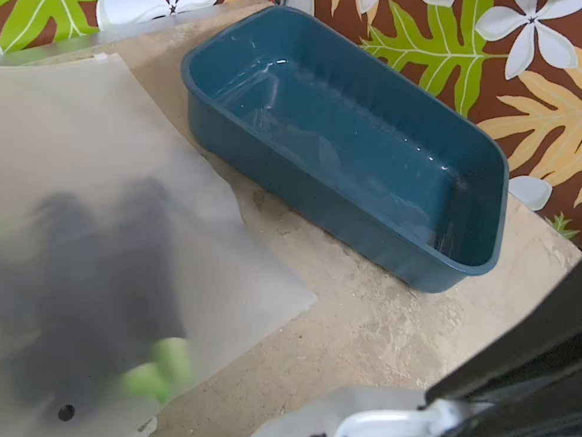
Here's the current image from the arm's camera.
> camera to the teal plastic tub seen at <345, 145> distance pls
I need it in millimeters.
approx. 507 millimeters
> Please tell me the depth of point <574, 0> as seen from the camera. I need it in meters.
approx. 0.483 meters
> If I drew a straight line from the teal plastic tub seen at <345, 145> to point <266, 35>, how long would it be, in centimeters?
approx. 16.0 centimeters
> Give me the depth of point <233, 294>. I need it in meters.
approx. 0.332 meters
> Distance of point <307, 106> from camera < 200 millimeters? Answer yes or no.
no
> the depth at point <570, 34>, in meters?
approx. 0.500 meters
